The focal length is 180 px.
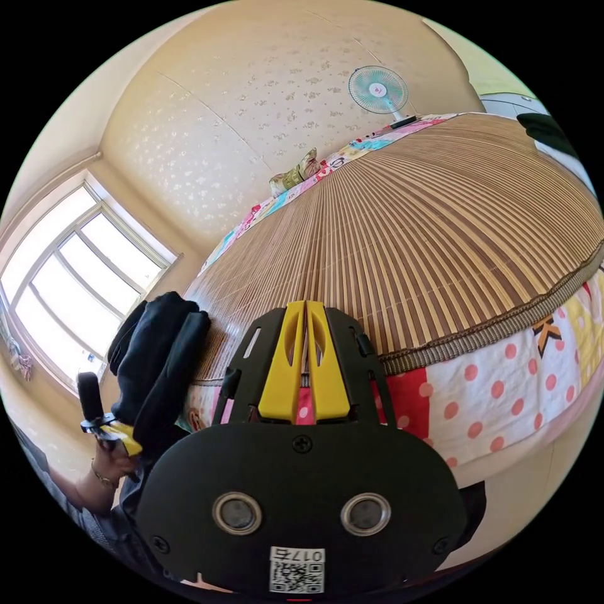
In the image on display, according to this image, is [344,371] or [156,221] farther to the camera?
[156,221]

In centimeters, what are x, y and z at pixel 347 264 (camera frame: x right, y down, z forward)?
(5.7, -5.4, 20.5)

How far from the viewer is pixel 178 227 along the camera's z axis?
1.886m

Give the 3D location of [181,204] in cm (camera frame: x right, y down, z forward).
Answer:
(-145.4, -128.7, 163.9)

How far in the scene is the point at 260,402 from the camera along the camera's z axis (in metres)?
0.062

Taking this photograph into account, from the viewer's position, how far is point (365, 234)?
216 millimetres

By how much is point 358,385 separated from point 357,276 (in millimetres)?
137

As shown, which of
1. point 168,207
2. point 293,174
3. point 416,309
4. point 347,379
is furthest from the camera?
point 168,207

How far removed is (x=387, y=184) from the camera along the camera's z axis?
10.79 inches

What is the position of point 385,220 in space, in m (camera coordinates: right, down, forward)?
(0.116, -0.120, 0.205)

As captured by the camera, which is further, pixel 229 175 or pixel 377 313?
pixel 229 175

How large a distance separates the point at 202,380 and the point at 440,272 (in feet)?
1.160

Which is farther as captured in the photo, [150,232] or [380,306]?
[150,232]

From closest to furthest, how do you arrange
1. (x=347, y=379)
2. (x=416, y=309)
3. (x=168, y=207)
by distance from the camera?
(x=347, y=379) < (x=416, y=309) < (x=168, y=207)

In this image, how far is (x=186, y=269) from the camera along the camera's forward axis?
1976mm

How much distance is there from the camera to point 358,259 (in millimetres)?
197

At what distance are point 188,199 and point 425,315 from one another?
2.439 m

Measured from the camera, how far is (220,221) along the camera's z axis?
1.842 metres

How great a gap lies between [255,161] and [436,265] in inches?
73.90

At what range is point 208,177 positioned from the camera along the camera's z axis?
141.7cm

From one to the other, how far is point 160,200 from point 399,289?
272.0 centimetres

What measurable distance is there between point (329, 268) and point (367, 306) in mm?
93

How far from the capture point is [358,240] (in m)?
0.221
